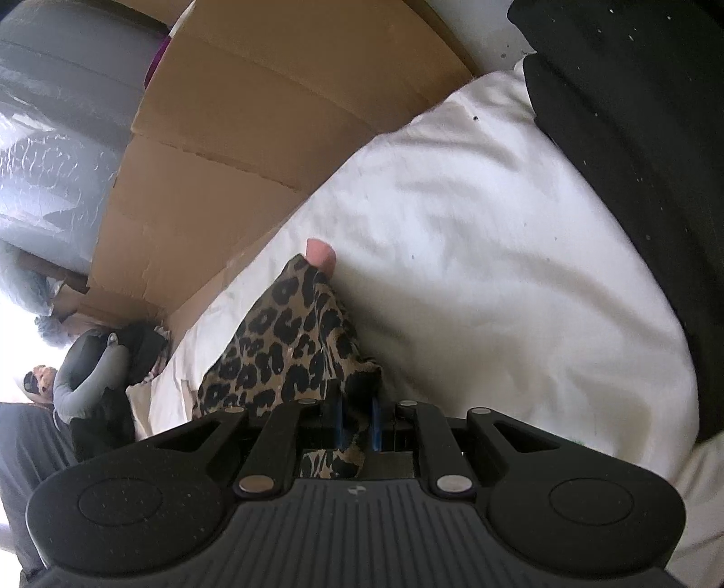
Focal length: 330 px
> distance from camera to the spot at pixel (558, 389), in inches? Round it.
approximately 4 in
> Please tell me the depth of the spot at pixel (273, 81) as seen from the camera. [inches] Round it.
approximately 9 in
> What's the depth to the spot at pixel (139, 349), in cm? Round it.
approximately 62 cm
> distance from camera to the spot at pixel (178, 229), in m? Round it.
approximately 0.42 m
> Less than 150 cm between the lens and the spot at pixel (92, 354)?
yes
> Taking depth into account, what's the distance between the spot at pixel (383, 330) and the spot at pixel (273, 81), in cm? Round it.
approximately 23 cm
